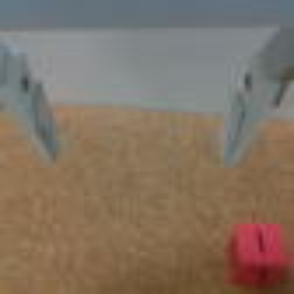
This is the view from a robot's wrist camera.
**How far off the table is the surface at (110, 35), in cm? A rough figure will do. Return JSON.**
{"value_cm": 8}

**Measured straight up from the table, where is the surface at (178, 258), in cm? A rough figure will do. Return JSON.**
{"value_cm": 0}

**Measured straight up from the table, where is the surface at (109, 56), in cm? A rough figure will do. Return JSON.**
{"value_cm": 5}

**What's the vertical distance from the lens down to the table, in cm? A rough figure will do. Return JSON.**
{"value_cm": 28}

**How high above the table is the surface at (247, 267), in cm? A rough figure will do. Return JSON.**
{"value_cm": 3}

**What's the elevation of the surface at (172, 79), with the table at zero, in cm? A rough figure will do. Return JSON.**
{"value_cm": 3}

